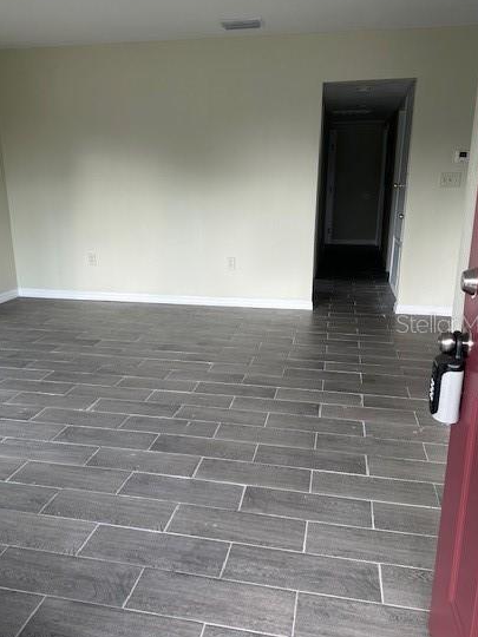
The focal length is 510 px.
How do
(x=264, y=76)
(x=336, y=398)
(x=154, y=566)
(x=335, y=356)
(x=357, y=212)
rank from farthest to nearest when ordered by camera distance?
(x=357, y=212)
(x=264, y=76)
(x=335, y=356)
(x=336, y=398)
(x=154, y=566)

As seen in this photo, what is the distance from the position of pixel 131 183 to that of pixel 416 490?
397 centimetres

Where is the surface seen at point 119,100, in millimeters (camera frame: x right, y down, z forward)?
(-1142, -2085, 4832)

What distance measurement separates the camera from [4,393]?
300 cm

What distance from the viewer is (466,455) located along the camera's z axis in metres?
1.11

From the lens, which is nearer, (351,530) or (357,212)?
(351,530)

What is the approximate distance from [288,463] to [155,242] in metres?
3.33

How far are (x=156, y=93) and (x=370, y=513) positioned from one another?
4.21 metres

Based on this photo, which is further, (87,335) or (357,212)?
(357,212)

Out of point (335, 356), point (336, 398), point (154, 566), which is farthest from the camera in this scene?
point (335, 356)

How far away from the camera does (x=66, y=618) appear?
145 cm

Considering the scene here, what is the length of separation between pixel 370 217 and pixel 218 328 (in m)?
6.31

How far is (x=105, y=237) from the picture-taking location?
17.0 ft

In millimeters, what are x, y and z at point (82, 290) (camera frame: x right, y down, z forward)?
(-1684, -298, 5382)

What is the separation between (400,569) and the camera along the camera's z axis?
1649 mm

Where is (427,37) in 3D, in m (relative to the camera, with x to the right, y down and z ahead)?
(1.55, -2.31, 4.22)

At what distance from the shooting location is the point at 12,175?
518cm

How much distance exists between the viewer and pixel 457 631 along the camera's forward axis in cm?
114

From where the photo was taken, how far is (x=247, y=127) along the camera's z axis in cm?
470

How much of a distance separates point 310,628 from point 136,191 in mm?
4332

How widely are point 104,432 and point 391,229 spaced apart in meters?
4.89

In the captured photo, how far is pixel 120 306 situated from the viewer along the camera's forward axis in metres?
5.11
